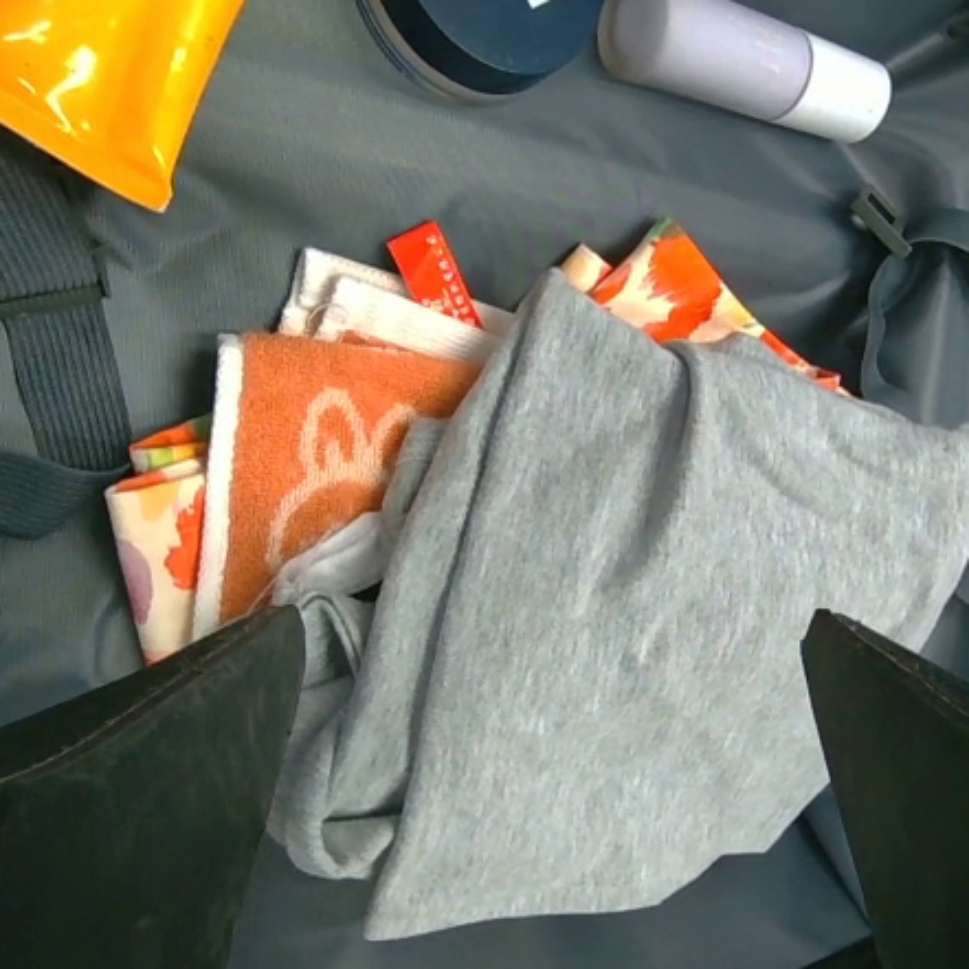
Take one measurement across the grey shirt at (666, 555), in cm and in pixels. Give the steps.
Actual size ≈ 19.7 cm
Endpoints: (530, 915), (748, 340)
Size in pixels = √((748 - 530)² + (915 - 340)²) = 615 px
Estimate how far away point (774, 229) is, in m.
0.32
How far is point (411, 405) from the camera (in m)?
0.25
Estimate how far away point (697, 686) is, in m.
0.26
